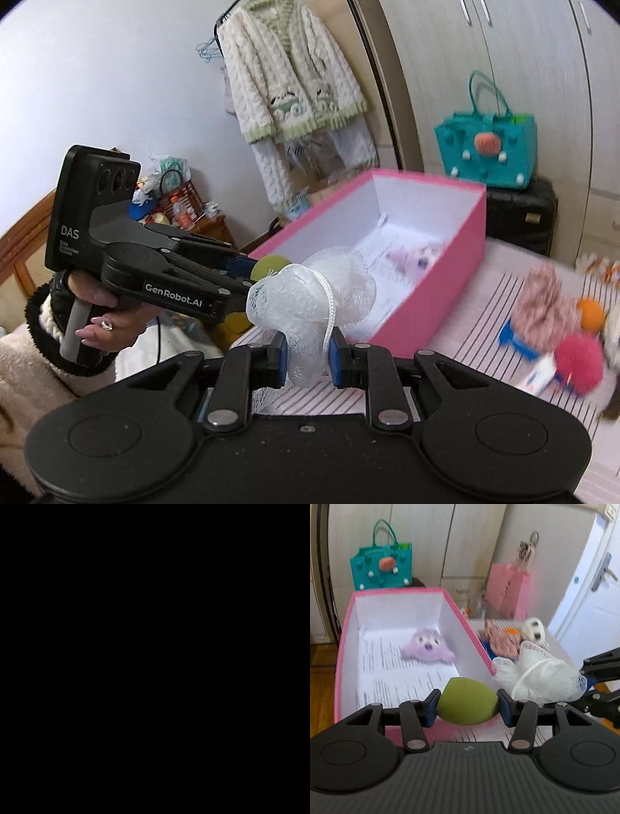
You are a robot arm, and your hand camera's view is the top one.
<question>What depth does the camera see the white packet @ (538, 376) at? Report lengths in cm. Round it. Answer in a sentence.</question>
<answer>Its depth is about 18 centimeters.</answer>
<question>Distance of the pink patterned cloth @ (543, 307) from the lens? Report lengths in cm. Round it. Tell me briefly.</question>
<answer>Somewhere near 22 centimeters.</answer>
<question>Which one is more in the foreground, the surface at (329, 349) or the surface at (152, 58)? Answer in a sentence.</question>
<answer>It looks like the surface at (329, 349) is nearer.</answer>
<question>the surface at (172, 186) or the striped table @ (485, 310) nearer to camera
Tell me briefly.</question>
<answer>Should be the striped table @ (485, 310).</answer>
